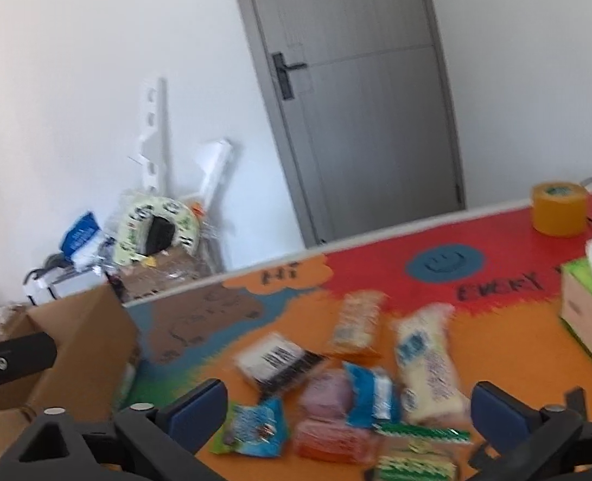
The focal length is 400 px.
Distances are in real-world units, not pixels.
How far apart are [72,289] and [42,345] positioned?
2.181 meters

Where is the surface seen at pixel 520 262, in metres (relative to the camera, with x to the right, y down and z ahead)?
(0.251, 0.020, 0.408)

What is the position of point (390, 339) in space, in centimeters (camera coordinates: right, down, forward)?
(8.6, 9.1, 35.7)

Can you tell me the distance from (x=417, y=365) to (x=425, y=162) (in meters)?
1.791

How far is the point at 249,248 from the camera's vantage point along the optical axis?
2.084 m

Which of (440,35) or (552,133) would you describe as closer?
(552,133)

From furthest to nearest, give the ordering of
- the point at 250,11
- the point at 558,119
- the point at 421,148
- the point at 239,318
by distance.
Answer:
the point at 421,148 → the point at 250,11 → the point at 558,119 → the point at 239,318

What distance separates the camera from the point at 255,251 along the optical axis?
2087 millimetres

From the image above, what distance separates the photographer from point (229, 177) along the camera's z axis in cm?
193.9

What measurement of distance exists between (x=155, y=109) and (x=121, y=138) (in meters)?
0.241

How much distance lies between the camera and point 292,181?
6.397ft

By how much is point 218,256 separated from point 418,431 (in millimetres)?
1877

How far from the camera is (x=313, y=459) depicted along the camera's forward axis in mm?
258

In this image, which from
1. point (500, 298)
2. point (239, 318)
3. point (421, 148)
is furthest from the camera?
point (421, 148)

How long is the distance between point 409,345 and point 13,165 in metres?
2.392

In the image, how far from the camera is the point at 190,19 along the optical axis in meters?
1.660

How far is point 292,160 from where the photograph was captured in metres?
1.910

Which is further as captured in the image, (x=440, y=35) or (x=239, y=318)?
(x=440, y=35)

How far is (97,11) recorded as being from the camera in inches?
63.40

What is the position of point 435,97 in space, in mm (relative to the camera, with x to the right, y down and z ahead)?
(645, -704, 1788)

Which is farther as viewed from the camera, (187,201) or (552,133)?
(187,201)

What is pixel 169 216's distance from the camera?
167.6 centimetres

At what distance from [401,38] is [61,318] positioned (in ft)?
5.903
